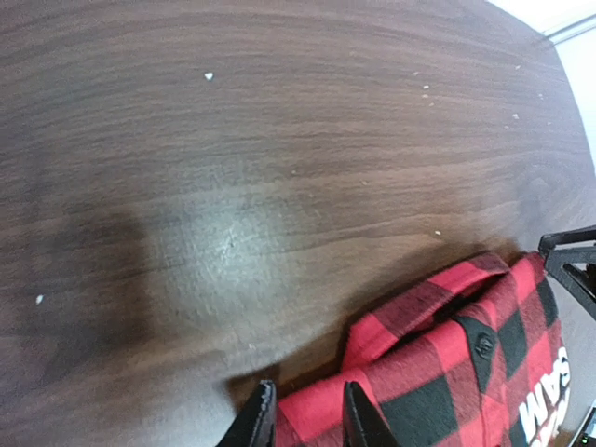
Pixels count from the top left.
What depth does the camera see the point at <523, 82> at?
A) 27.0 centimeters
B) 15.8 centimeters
A)
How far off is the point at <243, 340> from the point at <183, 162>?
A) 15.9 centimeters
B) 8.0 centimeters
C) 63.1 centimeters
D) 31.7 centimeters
B)
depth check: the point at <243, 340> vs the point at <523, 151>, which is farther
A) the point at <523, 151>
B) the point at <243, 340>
A)
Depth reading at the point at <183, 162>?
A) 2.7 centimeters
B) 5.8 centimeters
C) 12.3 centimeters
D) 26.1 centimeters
C)
